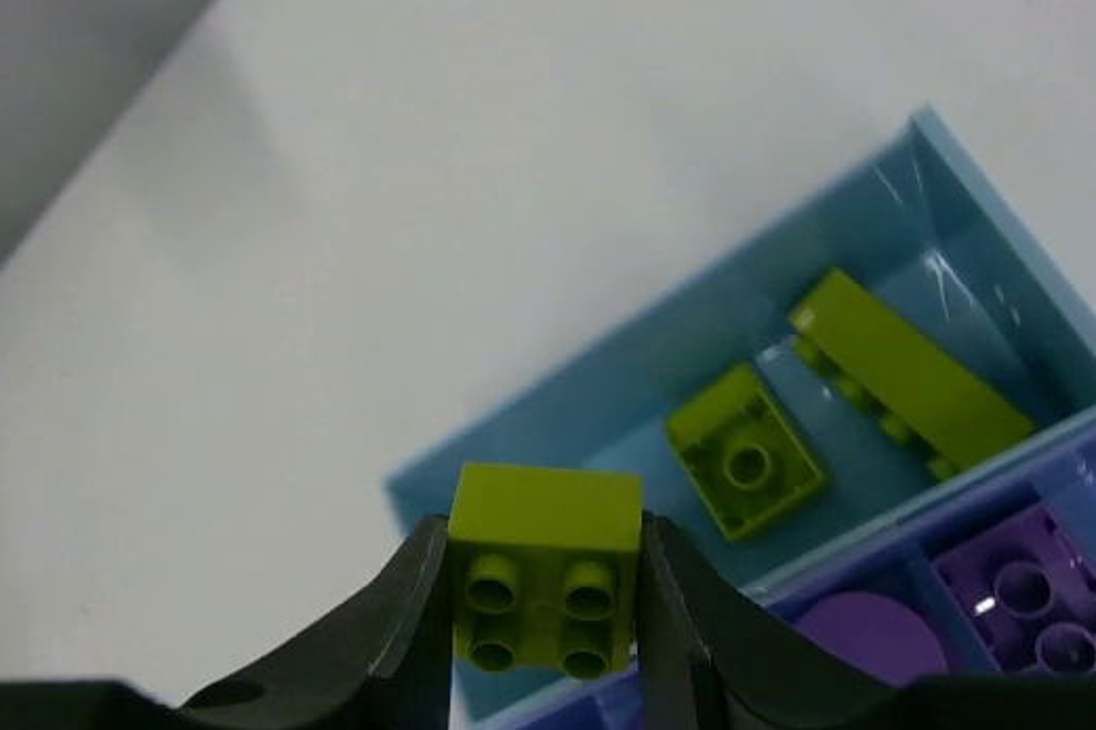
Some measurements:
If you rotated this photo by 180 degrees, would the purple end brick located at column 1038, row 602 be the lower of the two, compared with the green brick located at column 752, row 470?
no
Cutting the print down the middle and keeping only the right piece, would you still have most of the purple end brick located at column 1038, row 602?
yes
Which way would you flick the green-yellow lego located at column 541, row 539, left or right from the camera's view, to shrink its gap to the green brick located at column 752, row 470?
right
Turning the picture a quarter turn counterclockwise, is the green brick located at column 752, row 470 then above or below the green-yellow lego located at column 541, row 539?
above
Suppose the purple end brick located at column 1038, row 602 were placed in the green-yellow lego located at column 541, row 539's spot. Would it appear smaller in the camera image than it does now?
no
